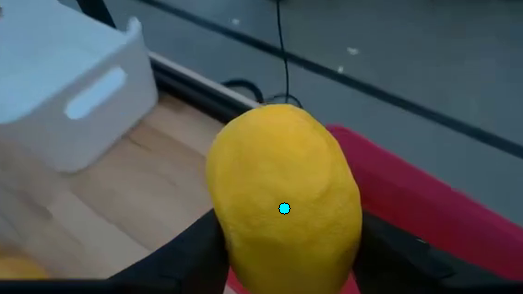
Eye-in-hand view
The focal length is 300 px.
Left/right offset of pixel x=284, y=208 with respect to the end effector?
0.5 centimeters to the left

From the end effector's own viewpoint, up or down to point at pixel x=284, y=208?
up

